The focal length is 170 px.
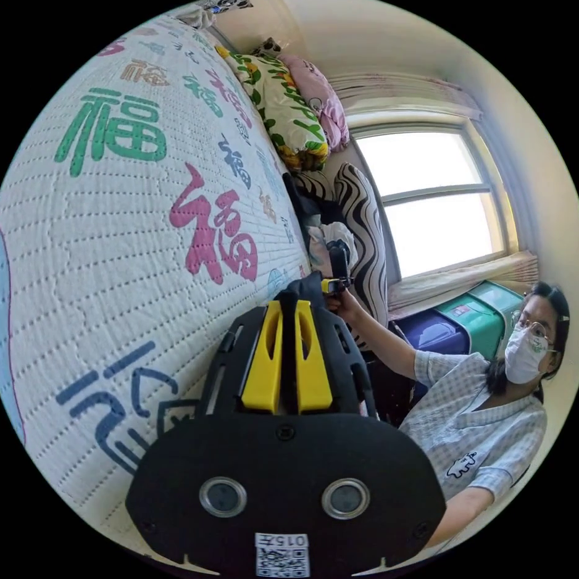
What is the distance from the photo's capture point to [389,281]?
133.9 centimetres

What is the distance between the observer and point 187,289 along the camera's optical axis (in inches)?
4.50

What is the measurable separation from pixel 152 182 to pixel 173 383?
0.143 m

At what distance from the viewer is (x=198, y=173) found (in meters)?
0.143

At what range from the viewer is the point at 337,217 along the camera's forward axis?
2.690 ft

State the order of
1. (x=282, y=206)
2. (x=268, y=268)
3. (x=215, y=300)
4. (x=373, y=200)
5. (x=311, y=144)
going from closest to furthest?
(x=215, y=300) < (x=268, y=268) < (x=282, y=206) < (x=311, y=144) < (x=373, y=200)

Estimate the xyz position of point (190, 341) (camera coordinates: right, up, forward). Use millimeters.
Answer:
(-68, -35, 105)

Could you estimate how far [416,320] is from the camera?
1053mm

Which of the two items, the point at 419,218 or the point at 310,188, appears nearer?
the point at 310,188

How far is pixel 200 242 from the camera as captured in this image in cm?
13.6

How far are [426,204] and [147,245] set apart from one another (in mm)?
2100

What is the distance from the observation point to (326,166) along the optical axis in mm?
1173

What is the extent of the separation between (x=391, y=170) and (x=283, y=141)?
51.13 inches

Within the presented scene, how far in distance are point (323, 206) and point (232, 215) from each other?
744 mm

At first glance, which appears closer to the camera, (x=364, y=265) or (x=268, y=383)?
(x=268, y=383)

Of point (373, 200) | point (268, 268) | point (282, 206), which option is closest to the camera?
point (268, 268)

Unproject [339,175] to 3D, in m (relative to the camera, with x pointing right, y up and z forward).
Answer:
(0.326, 0.755, 0.982)

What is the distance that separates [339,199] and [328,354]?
1.081 m

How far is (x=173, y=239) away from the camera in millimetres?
108

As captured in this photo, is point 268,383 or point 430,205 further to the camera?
point 430,205

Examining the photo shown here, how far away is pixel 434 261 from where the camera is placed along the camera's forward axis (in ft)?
4.556

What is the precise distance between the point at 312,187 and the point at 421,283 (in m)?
1.125

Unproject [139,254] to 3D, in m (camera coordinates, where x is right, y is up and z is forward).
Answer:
(-0.092, 0.022, 0.082)
